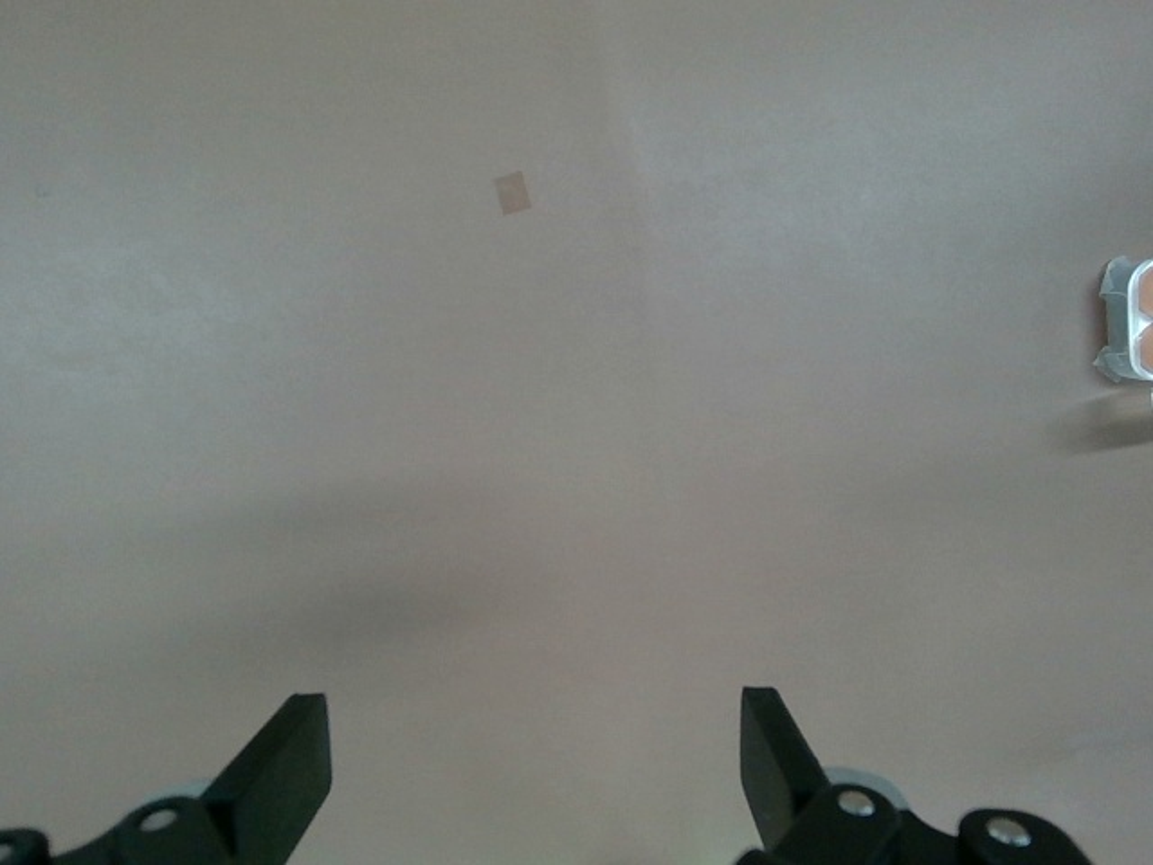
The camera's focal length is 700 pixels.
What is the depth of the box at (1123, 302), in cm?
57.8
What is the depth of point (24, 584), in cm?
60.2
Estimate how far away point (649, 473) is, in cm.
60.0
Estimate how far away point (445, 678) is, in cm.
62.4
